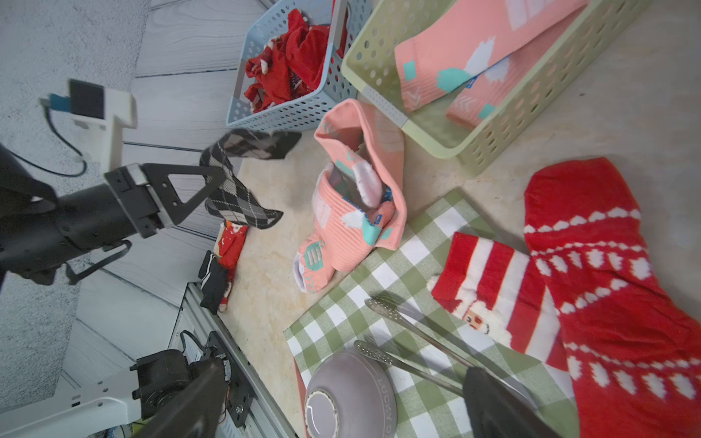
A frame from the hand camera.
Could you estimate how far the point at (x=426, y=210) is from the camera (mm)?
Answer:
Around 281 mm.
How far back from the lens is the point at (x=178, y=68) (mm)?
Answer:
Around 532 mm.
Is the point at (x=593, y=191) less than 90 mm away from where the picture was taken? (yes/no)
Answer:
No.
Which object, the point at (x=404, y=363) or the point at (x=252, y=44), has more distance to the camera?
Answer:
The point at (x=252, y=44).
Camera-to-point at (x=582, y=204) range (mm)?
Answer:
Around 197 mm.
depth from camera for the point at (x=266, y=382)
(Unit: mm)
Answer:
Around 430 mm.
